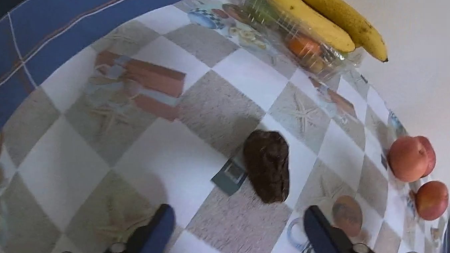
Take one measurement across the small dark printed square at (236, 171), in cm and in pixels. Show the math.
Physical size ≈ 2.0 cm
Edges: (225, 162), (245, 179)
Size in pixels = sqrt((245 - 225)^2 + (179 - 162)^2) = 26 px
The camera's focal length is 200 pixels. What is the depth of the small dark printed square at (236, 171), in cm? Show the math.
Distance = focal length * physical size / size in pixels = 200 * 2.0 / 26 = 15.4 cm
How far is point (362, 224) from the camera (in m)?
0.191
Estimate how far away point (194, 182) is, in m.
0.144
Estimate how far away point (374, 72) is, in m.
0.307
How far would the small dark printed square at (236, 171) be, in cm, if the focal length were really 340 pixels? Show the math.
Distance = focal length * physical size / size in pixels = 340 * 2.0 / 26 = 26.2 cm
